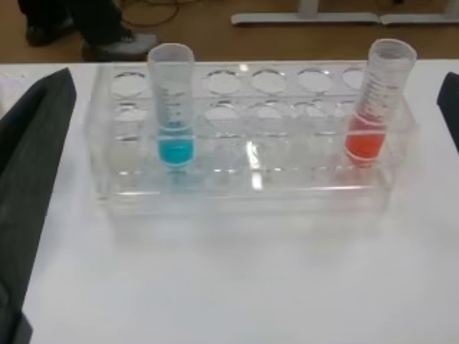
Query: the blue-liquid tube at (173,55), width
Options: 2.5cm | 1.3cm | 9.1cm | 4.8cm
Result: 2.5cm
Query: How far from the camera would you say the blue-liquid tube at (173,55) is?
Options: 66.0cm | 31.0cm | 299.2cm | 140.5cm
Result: 31.0cm
